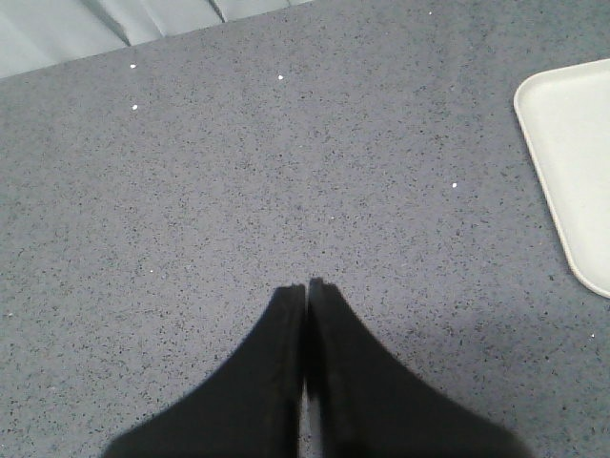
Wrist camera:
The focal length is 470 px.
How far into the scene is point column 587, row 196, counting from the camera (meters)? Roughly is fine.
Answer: 0.38 m.
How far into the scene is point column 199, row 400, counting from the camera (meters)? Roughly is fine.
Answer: 0.07 m.
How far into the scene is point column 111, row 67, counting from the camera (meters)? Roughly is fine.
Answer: 0.64 m.
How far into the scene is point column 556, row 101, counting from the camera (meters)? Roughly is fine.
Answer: 0.43 m.
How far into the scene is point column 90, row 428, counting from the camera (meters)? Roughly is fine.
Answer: 0.40 m.
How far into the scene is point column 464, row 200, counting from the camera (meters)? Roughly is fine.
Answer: 0.41 m.
